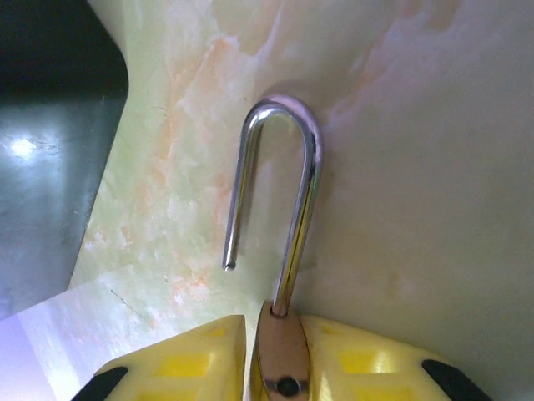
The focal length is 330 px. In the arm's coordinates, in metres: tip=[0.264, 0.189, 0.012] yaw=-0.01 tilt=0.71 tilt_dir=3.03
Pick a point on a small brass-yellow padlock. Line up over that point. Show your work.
Small brass-yellow padlock: pixel (279, 368)
Spot straight below the gripper: (285, 319)
Offset right in the picture ≈ 0.012 m
Offset up in the picture ≈ 0.005 m (measured in the arm's xy plane; from this camera angle, the point appears below the landing spot)
Picture right, in the arm's axes = (cos(yaw), sin(yaw)) = (cos(-0.01), sin(-0.01)) = (1.000, -0.010)
Picture up, in the arm's axes = (-sin(yaw), cos(yaw)) = (0.010, 1.000)
Move = offset right × picture right + offset up × picture up = 0.012 × (1.000, -0.010) + 0.005 × (0.010, 1.000) = (0.012, 0.005) m
New position = tip + move = (0.264, 0.189) + (0.012, 0.005) = (0.276, 0.194) m
Distance to move = √(0.012² + 0.005²) = 0.013 m
Lined up already (within 0.02 m)? 0.013 < 0.02, so yes
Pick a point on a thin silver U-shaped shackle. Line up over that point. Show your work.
Thin silver U-shaped shackle: pixel (304, 210)
Spot straight below the gripper: (285, 319)
Offset right in the picture ≈ 0.008 m
Offset up in the picture ≈ 0.038 m
Picture right, in the arm's axes = (cos(yaw), sin(yaw)) = (cos(-0.01), sin(-0.01)) = (1.000, -0.010)
Picture up, in the arm's axes = (-sin(yaw), cos(yaw)) = (0.010, 1.000)
Move = offset right × picture right + offset up × picture up = 0.008 × (1.000, -0.010) + 0.038 × (0.010, 1.000) = (0.008, 0.038) m
New position = tip + move = (0.264, 0.189) + (0.008, 0.038) = (0.272, 0.227) m
Distance to move = √(0.008² + 0.038²) = 0.039 m
Lined up already (within 0.02 m)? 0.039 ≥ 0.02, so no
